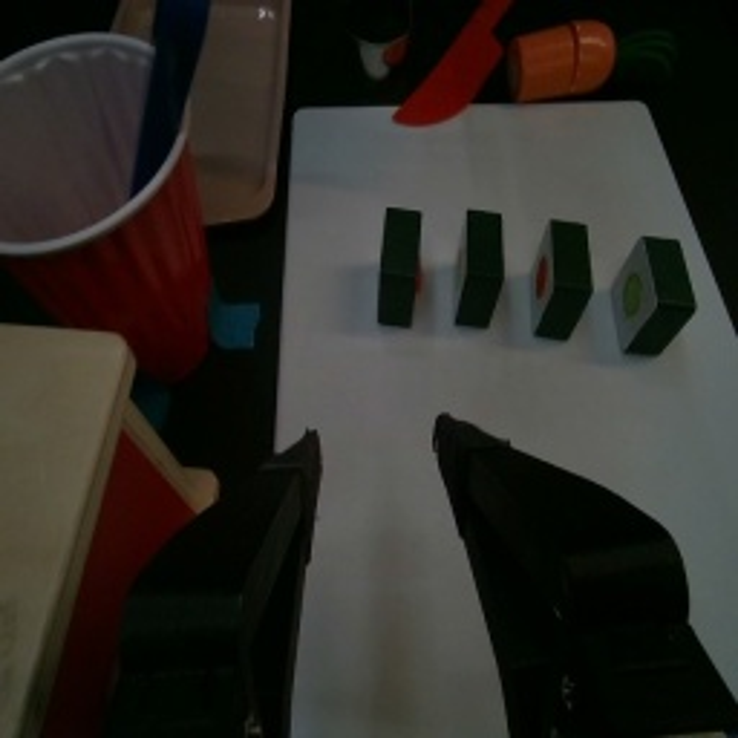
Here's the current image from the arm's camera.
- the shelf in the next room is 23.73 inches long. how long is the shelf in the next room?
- the shelf in the next room is 23.73 inches long.
- How far off is the point at (589, 379) from whoever took this picture?
- 25.5 centimetres.
- how far away is the white board at (575, 407) from the camera in this shot
- 24.9 centimetres.
- If you measured from the camera, would the point at (344, 500) or the orange toy at (563, 50) be closer?
- The point at (344, 500).
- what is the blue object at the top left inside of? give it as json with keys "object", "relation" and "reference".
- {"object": "blue object", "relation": "in", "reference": "red cup"}
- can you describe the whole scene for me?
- a dark gripper reaches in over a white board that has a row of four dark green and white pieces on it. a red cup with something blue in it stands on the left, near a tan tray and a light wooden object. along the top there's a red toy knife and an orange carrot-like toy with a green top.
- What is the distance between the point at (589, 379) and the orange toy at (563, 50), measured point to point?
- 19.8 centimetres.
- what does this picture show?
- it's a dim view of a robot gripper over a white board with toy food pieces, with a cup, a tray and a toy knife around it.
